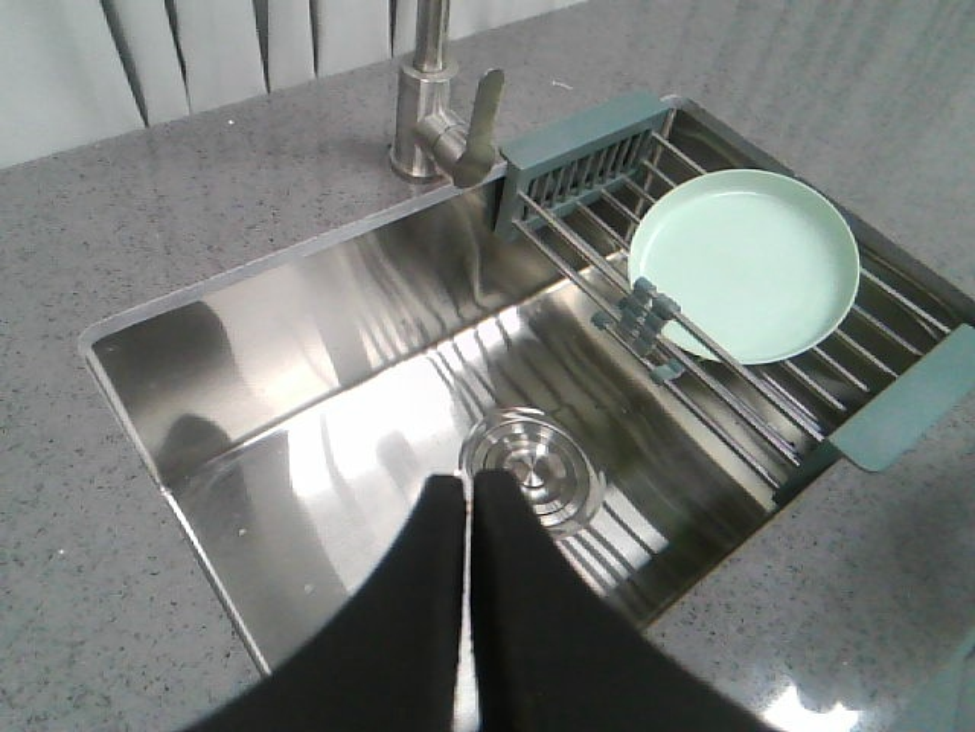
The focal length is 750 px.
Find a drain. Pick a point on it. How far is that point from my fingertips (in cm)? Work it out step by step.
Where the fingertips would meet: at (468, 519), depth ~ 12.0 cm
Drain: at (529, 470), depth ~ 70.0 cm
Forward = object depth - fingertip depth = 70.0 - 12.0 = 58.0 cm
Right of the fingertips ~ 5.8 cm
Down from the fingertips ~ 9.9 cm
Total distance = sqrt(forward**2 + right**2 + down**2) = sqrt(58.0**2 + 5.8**2 + 9.9**2) = 59.1 cm
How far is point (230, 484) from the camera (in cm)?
64.5
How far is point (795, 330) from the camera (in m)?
0.624
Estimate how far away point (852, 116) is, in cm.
77.0
